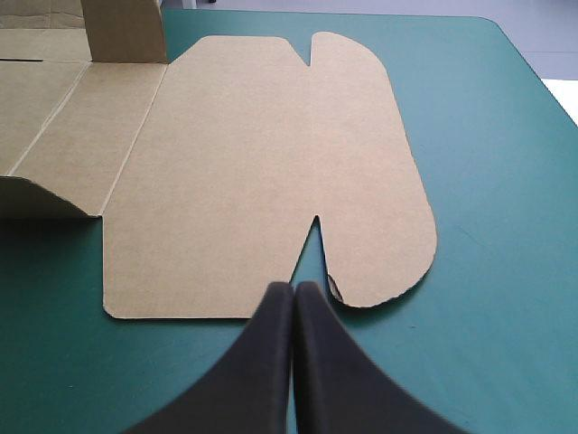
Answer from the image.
Input: Let me know the depth of the point at (418, 87). [centimetres] Return JSON.
Output: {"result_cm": 55.0}
Input: Who is nearer to the camera, the point at (331, 19) or the point at (242, 161)? Return JSON.
Output: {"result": "point at (242, 161)"}
Input: For this image, determine the depth of the point at (479, 177). [centimetres] Return JSON.
Output: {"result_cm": 42.7}
Input: In this picture, how far from the camera is the point at (310, 210)? [centimetres] Return JSON.
Output: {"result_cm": 38.6}
